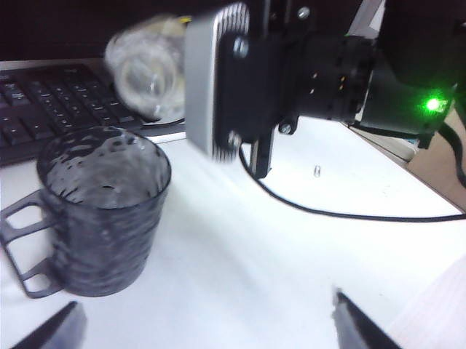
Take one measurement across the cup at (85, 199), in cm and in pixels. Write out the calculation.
Real size ≈ 11.9 cm
Opposite edges: (57, 291), (107, 127)
Apparent size = √((107 − 57)² + (291 − 127)²) = 171 px
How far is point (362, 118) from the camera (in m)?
0.215
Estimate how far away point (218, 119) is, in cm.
16.4
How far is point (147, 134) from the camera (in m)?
0.375
